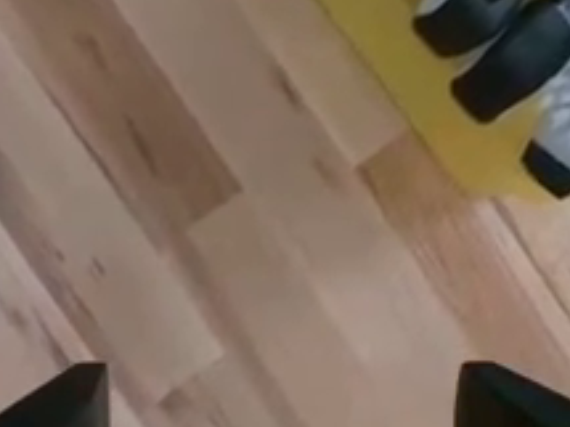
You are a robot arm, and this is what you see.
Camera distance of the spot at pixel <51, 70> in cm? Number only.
34.0
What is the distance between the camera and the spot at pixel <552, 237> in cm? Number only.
38.7
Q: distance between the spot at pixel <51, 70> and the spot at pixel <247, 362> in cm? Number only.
14.1
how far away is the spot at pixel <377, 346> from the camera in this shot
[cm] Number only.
36.2
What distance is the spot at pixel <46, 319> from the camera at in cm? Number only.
32.9
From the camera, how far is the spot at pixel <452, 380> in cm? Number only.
36.8
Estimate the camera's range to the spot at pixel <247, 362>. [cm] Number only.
34.7
